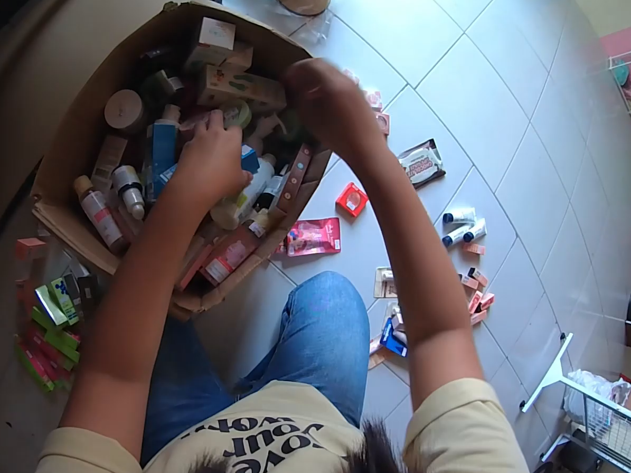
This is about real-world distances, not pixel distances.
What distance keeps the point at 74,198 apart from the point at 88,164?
0.058 m

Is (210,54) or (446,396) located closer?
(446,396)

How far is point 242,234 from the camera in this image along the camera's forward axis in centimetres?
43.3

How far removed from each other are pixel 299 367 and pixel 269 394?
9.5cm

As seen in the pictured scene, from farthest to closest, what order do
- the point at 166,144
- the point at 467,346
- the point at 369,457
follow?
the point at 166,144
the point at 467,346
the point at 369,457

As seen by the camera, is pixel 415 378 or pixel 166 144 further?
pixel 166 144

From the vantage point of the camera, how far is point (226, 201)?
40.3 centimetres

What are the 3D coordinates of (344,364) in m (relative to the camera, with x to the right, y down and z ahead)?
(0.052, 0.210, 0.510)

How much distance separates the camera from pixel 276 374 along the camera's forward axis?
498 mm

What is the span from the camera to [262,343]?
0.702m

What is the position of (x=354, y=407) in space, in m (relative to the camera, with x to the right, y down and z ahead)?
(0.074, 0.284, 0.490)

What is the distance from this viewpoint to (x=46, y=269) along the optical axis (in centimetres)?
53.5

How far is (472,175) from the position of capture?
0.873 m

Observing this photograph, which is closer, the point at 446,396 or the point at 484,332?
the point at 446,396

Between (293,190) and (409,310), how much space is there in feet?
0.700

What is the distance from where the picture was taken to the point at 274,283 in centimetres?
71.0

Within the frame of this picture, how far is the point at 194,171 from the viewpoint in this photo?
0.317 m

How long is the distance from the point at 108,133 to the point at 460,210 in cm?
84.9

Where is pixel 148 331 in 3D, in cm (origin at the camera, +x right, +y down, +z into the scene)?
(-16.3, 9.5, 28.1)

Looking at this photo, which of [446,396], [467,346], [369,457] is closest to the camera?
[369,457]

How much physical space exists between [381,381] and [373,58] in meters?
0.831

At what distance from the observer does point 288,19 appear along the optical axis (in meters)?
0.702

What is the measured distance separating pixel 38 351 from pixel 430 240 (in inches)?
32.82
